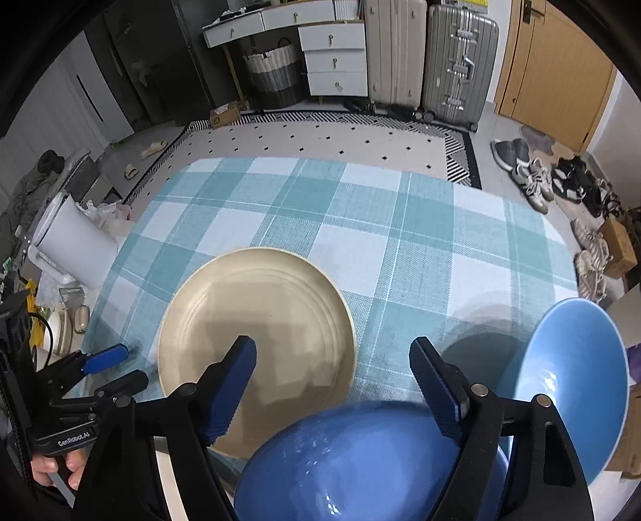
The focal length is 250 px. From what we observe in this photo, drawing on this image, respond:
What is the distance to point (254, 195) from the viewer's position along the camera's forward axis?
1.083ft

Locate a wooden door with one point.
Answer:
(553,72)

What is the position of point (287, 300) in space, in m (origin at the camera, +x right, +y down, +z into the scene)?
(-0.044, 0.026, 0.238)

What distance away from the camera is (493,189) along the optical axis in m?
0.938

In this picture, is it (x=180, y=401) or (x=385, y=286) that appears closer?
(x=180, y=401)

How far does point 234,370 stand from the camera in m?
0.084

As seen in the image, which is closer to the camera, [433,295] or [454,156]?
[433,295]

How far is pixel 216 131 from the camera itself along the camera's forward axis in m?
1.393

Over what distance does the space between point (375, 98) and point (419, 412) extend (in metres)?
1.647

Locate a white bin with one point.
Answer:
(67, 241)

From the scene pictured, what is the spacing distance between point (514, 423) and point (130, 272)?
0.465 metres

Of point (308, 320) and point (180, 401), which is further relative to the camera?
point (308, 320)

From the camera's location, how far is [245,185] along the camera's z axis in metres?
0.343

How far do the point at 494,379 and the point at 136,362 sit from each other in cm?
42.2

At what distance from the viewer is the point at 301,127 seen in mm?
1251

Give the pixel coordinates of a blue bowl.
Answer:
[360,469]

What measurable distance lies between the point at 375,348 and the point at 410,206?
18.0 cm

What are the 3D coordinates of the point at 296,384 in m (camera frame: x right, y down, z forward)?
(-0.032, 0.099, 0.203)

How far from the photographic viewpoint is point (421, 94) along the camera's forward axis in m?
1.110

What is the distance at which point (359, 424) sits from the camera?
0.114 metres
